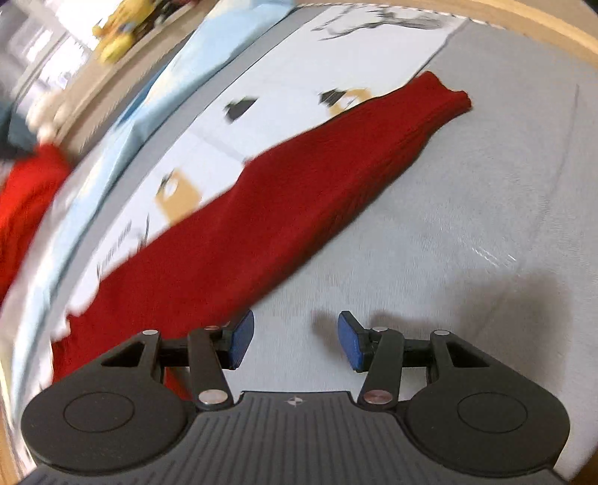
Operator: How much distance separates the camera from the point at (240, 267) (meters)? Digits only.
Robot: 0.280
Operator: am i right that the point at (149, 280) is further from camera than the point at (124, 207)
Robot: nope
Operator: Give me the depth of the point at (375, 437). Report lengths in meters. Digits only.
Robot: 0.044
